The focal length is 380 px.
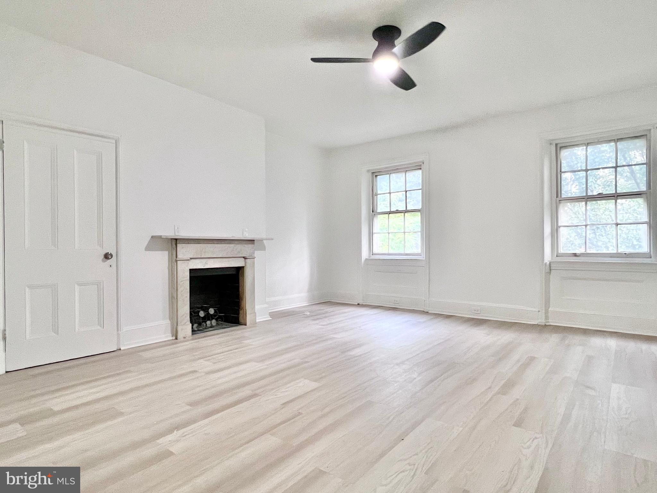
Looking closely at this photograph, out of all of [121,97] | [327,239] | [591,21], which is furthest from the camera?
[327,239]

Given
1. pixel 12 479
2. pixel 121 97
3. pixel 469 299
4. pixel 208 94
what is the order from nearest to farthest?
pixel 12 479 < pixel 121 97 < pixel 208 94 < pixel 469 299

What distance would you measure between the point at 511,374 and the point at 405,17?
2.95 m

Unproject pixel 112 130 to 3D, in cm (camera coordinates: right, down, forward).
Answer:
(-212, -114, 376)

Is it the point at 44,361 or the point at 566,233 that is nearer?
the point at 44,361

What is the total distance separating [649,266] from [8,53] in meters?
6.63

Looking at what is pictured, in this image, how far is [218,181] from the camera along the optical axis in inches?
187

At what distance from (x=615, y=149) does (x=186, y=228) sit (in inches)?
205

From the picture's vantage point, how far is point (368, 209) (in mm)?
6816

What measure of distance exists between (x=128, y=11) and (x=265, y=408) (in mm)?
3107

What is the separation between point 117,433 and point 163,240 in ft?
8.11

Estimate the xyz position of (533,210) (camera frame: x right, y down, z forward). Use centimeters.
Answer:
(270, -48, 503)

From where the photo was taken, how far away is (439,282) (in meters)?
5.86

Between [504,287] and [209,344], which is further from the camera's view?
[504,287]

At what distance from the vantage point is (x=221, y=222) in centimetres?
478

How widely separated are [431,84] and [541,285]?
9.55ft

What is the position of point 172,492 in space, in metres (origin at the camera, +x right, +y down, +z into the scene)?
(-0.64, 1.00, 1.55)

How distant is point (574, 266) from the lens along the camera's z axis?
479 cm

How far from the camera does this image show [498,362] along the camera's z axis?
3334 mm

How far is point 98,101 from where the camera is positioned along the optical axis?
367cm

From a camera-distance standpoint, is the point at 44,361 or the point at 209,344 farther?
the point at 209,344

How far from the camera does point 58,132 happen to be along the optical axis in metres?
3.41

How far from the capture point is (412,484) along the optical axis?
5.30ft
